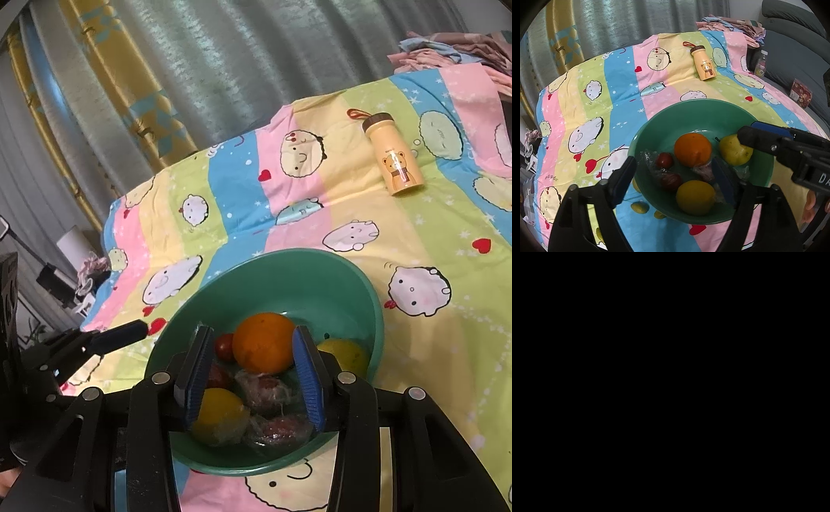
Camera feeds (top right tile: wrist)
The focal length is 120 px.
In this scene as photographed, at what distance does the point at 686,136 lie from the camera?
20.0 cm

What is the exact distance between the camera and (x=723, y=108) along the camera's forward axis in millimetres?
211

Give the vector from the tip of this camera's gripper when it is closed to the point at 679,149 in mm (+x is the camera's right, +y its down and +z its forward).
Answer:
(7, 3, 61)

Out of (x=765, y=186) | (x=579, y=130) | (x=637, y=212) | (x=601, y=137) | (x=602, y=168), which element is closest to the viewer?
(x=765, y=186)

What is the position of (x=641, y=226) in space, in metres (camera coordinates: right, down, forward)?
(-0.055, 0.164, 0.140)

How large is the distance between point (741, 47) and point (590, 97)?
739 mm

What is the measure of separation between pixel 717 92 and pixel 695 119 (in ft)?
0.610

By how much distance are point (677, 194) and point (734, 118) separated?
0.165 meters

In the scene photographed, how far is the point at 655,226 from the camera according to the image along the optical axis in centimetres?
13.9

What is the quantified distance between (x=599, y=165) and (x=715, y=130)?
27.7cm

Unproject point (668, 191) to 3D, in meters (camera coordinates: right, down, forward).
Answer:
(-0.011, 0.104, 0.171)

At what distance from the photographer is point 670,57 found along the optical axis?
40.7 cm

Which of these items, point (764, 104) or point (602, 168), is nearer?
point (602, 168)

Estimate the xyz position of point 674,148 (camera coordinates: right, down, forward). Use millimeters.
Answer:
(-1, 38, 202)

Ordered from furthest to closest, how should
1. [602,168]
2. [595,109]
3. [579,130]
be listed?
[595,109], [579,130], [602,168]

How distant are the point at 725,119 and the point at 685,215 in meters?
0.182

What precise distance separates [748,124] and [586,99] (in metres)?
0.517

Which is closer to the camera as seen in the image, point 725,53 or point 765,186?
point 765,186

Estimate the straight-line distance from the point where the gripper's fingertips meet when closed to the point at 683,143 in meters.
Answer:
0.064

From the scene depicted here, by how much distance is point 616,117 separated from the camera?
0.348 m

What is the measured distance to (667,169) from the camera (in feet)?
0.652

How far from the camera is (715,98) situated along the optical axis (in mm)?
340

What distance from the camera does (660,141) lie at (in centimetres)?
22.3

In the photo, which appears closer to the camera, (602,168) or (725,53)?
(602,168)

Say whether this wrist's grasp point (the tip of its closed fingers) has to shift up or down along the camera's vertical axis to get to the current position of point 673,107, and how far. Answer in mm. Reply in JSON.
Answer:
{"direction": "up", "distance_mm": 71}

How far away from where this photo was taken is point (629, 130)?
0.970ft

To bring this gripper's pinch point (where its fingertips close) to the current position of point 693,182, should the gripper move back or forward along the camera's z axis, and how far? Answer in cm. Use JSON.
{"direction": "forward", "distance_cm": 1.9}
